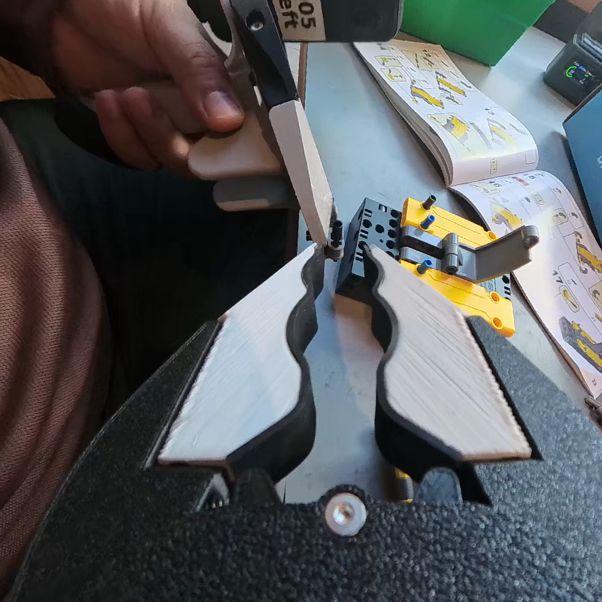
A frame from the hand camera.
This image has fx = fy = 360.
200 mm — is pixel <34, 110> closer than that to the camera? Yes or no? no
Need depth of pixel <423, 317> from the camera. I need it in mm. about 93 mm
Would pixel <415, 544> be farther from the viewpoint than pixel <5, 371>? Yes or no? no
